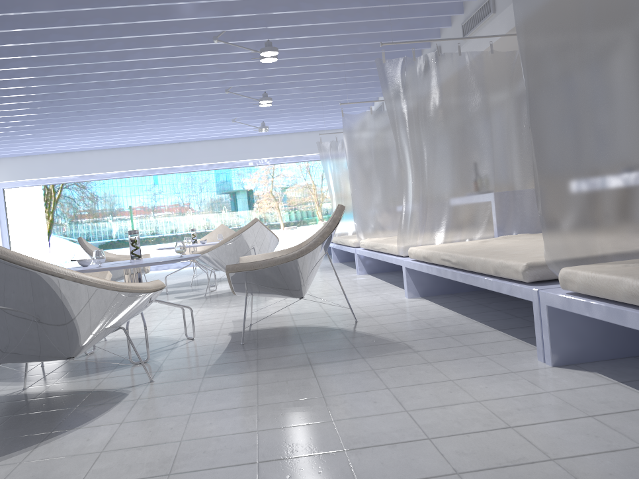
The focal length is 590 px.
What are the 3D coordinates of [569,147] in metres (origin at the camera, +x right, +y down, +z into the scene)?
(1.01, -0.37, 2.39)

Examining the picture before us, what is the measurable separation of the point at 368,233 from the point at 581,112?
4409 millimetres

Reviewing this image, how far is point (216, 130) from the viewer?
10435 mm

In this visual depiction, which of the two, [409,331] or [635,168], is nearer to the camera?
[635,168]

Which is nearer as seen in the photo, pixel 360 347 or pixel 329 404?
pixel 329 404

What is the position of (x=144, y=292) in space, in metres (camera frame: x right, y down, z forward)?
(-0.74, 0.22, 2.47)

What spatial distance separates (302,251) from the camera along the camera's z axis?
10.9ft

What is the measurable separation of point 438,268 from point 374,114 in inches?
137

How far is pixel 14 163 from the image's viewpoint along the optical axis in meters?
11.1

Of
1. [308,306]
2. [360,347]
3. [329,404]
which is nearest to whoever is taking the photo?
[329,404]

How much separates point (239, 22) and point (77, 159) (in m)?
7.14

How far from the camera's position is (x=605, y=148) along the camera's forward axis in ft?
7.81

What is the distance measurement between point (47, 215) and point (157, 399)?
11.8 metres

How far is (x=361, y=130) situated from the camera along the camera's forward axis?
674 centimetres

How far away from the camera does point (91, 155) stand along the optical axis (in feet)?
36.9

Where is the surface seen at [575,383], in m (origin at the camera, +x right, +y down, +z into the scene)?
(0.91, 0.51, 2.09)

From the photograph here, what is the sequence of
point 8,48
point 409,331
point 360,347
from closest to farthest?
point 360,347 → point 409,331 → point 8,48

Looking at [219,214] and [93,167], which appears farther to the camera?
[219,214]

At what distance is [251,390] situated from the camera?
95.1 inches

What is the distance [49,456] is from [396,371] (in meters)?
1.35

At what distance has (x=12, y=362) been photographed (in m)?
2.39

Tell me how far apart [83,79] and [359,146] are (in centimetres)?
316

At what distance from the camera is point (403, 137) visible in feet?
15.0
